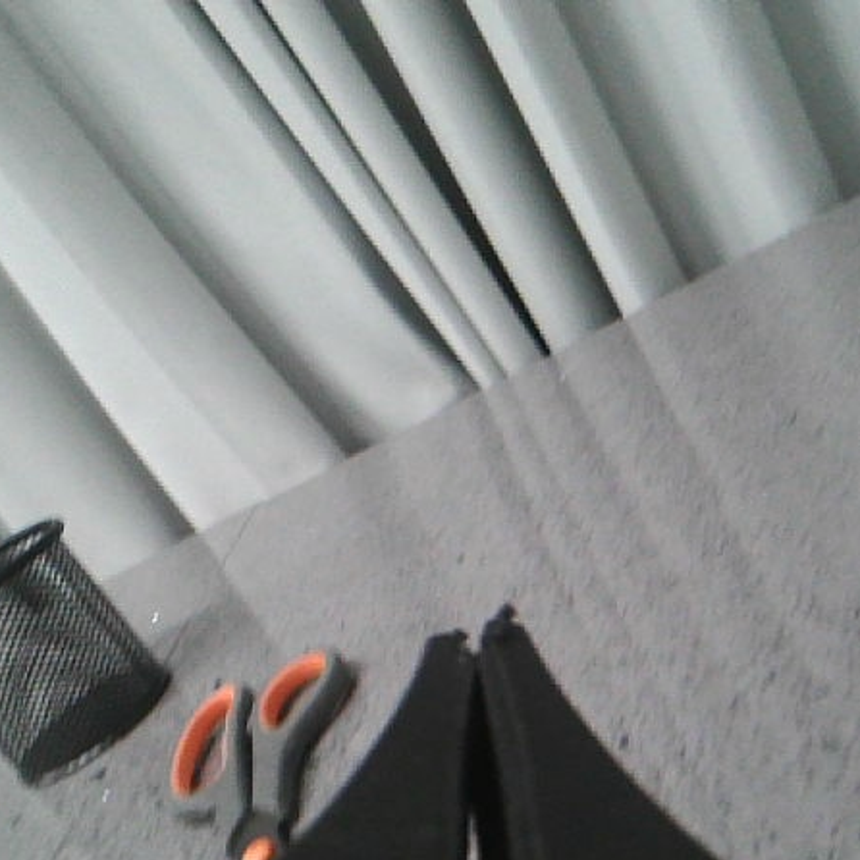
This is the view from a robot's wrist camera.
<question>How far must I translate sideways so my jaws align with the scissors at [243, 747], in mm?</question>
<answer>Around 85 millimeters left.</answer>
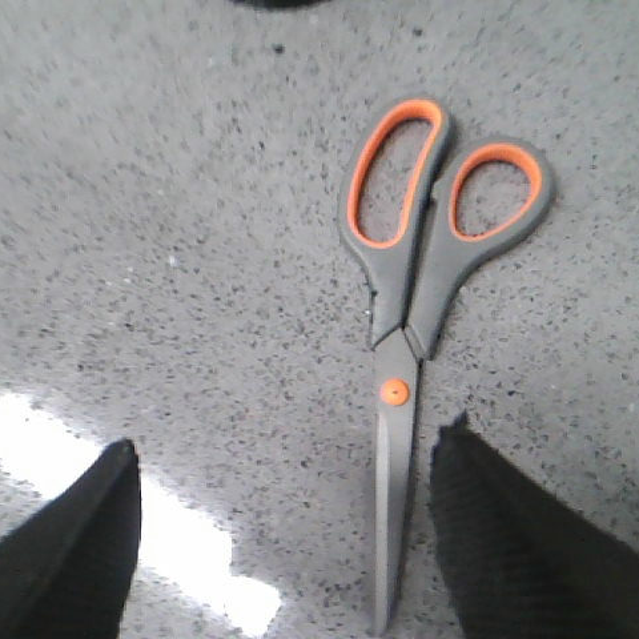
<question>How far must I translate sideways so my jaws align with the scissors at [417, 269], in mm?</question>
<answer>Around 49 millimeters right.</answer>
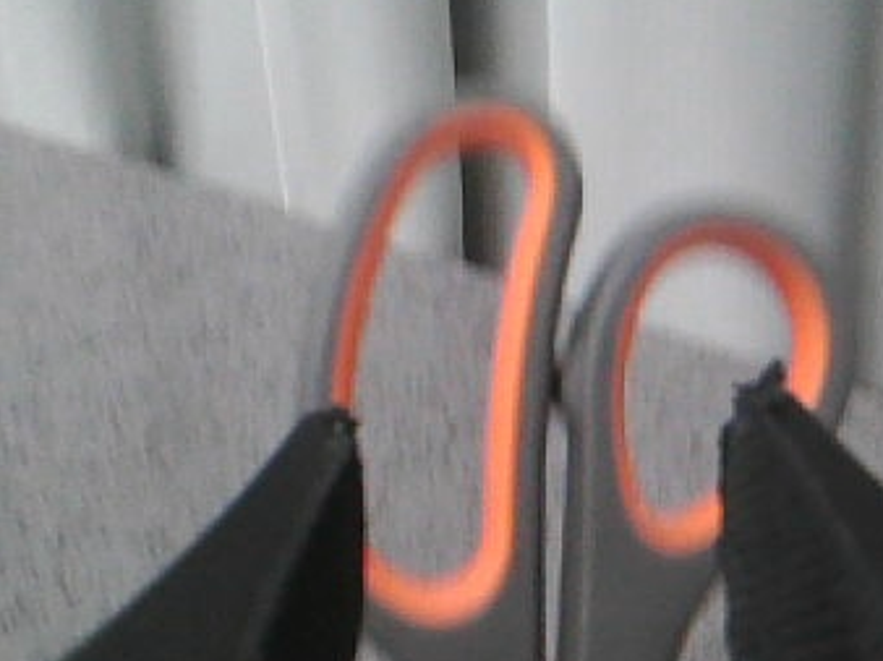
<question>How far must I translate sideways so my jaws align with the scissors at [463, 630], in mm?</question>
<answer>Around 11 millimeters left.</answer>
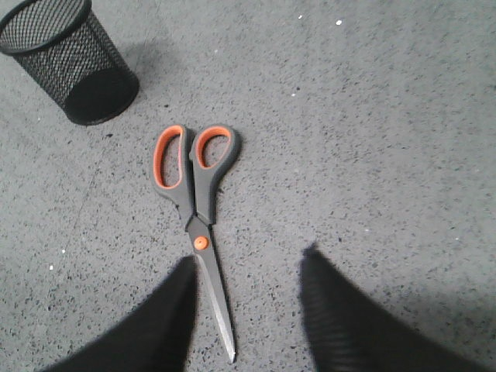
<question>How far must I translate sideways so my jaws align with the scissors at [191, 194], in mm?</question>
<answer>Around 44 millimeters left.</answer>
